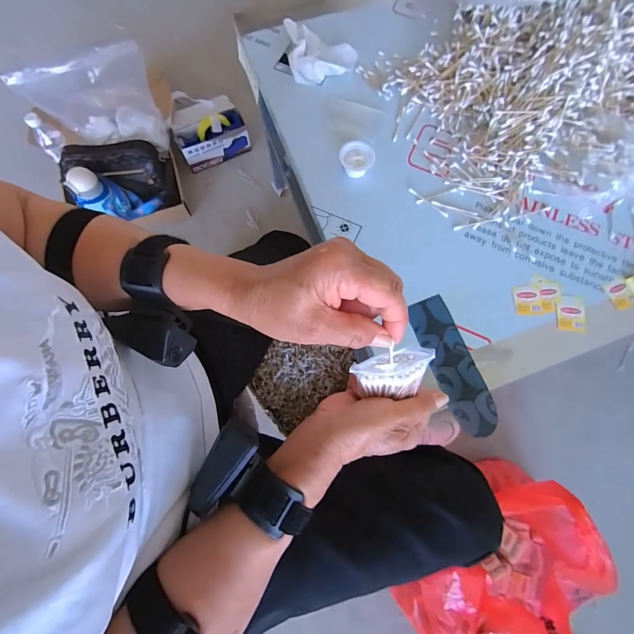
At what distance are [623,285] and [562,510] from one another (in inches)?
17.17

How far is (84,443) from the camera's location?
0.161 m

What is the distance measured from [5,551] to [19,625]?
0.083 ft

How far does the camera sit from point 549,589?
25.80 inches

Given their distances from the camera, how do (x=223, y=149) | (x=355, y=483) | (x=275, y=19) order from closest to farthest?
(x=355, y=483)
(x=275, y=19)
(x=223, y=149)

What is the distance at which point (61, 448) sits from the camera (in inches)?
6.02

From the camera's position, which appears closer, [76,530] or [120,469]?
[76,530]

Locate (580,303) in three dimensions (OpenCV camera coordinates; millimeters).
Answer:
(378, -20, 470)

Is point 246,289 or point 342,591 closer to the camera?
point 246,289

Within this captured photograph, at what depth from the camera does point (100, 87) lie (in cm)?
77.4

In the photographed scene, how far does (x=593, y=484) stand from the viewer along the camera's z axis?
838mm

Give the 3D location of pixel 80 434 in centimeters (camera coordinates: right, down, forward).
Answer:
(-11.6, 5.8, 16.1)

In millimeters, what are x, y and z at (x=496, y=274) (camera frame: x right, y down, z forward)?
(265, -62, 484)

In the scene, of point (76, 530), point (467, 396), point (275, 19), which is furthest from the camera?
point (275, 19)

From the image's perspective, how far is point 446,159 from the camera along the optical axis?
1.729 ft

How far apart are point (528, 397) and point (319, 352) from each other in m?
0.597

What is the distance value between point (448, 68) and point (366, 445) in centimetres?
61.4

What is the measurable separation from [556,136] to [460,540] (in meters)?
0.601

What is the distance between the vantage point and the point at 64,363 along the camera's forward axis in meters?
0.163

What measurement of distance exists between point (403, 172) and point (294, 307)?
419mm

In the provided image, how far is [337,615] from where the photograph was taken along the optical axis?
2.596 feet

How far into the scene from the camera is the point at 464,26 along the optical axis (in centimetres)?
55.8

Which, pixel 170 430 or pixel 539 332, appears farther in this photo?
pixel 539 332
